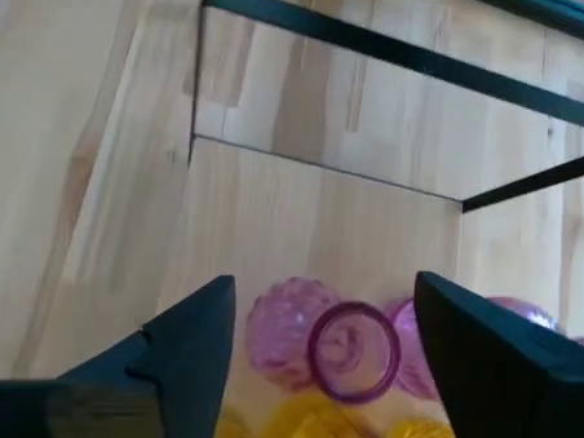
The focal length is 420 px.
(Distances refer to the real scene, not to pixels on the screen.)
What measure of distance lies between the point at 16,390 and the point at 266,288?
230 mm

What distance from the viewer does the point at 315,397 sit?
249 millimetres

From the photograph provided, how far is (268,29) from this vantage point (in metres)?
0.350

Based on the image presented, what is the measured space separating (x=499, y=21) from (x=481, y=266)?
24.7cm

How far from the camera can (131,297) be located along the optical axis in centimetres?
28.4

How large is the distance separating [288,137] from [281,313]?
14.3cm

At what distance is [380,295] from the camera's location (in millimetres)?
282

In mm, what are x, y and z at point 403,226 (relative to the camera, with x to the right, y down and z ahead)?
(78, 5, 296)

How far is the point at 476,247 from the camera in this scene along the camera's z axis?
360 mm

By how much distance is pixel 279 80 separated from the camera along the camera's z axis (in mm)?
342

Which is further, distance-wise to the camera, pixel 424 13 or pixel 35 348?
pixel 424 13

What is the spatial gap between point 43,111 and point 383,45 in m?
0.249

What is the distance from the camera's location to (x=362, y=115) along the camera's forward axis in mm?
356

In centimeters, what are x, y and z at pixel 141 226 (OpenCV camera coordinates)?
(-10.6, 0.6, 29.4)

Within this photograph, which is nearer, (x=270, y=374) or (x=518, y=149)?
(x=270, y=374)

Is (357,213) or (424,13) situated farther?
(424,13)

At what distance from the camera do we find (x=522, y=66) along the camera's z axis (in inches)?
16.21
